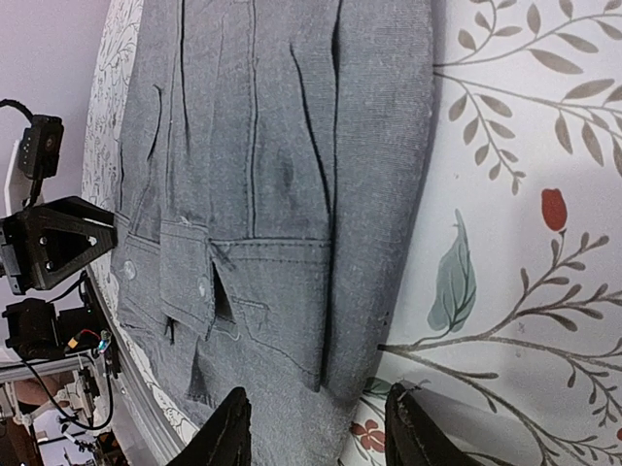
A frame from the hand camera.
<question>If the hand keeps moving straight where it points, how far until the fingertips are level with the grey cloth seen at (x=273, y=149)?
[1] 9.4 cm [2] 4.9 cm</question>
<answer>[2]</answer>
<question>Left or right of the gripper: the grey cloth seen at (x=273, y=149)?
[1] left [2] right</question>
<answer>[1]</answer>
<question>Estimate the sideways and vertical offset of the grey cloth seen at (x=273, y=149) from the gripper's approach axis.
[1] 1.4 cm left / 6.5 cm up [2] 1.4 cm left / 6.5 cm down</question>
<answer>[1]</answer>
